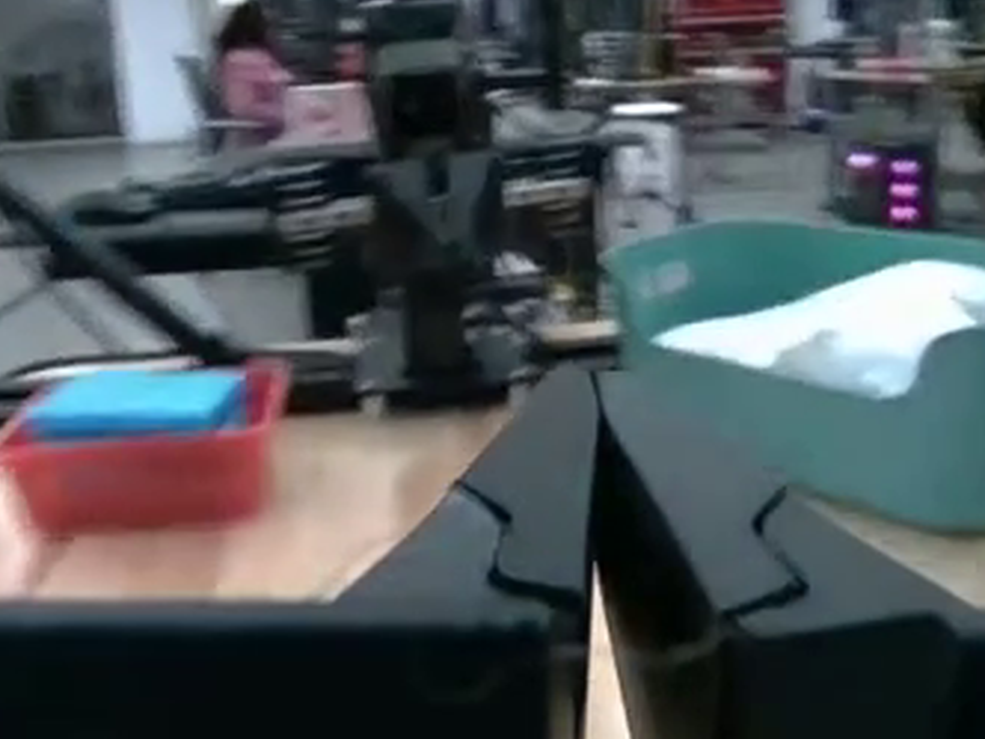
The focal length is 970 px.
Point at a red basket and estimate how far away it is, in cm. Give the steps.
Pixel: (140, 482)
Endpoints: (14, 478), (272, 435)
Size in pixels = √((272 - 14)² + (478 - 435)²) = 262 px
Actual size ≈ 13.9 cm
Depth = focal length · actual size / size in pixels = 970 · 13.9 / 262 = 51.5 cm
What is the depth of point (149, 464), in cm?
52.5
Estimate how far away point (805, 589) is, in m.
0.06
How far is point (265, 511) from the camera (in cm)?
55.8
